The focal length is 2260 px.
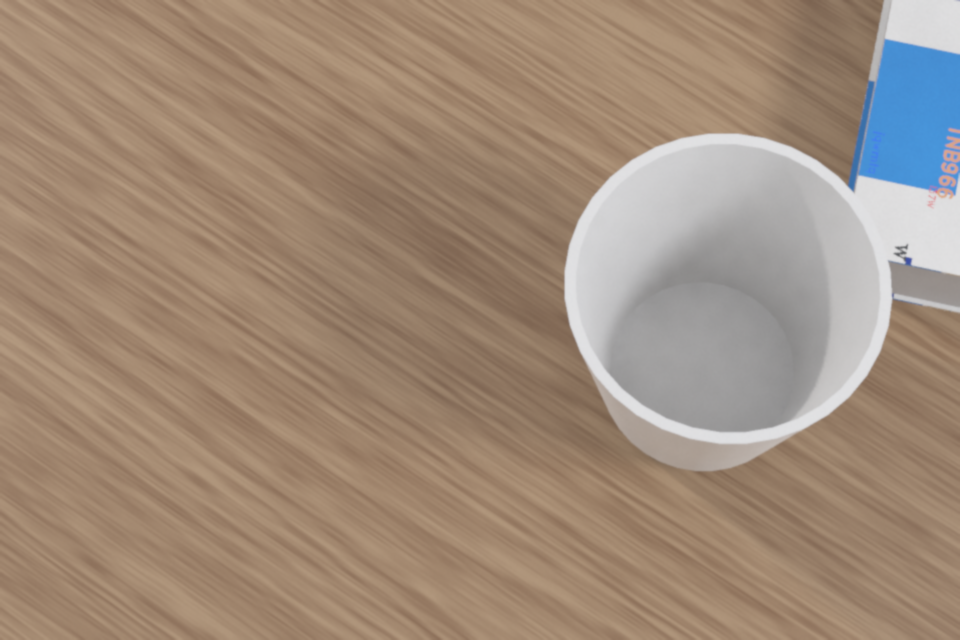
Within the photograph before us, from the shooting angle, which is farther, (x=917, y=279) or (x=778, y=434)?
(x=917, y=279)

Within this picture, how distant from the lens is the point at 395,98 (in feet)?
2.344

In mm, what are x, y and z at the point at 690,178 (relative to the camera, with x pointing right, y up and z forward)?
(59, 40, 633)

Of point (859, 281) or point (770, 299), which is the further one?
point (770, 299)

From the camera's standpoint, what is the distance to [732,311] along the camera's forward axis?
68.8cm

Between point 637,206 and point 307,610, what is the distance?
15.5 centimetres

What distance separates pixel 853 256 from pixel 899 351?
7.5 cm

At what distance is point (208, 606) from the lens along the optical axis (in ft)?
2.185

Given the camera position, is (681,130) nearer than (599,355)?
No

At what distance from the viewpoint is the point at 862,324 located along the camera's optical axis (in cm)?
61.7

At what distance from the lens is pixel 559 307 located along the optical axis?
0.693 m

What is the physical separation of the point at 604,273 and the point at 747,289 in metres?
0.062

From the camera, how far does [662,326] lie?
2.253ft

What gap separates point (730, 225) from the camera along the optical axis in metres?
0.658

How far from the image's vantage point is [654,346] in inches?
26.96

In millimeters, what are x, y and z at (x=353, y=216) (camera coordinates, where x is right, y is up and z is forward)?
(-39, 32, 703)

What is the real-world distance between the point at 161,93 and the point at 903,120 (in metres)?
0.232

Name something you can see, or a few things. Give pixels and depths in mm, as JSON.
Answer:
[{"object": "cup", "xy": [725, 297], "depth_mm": 689}]
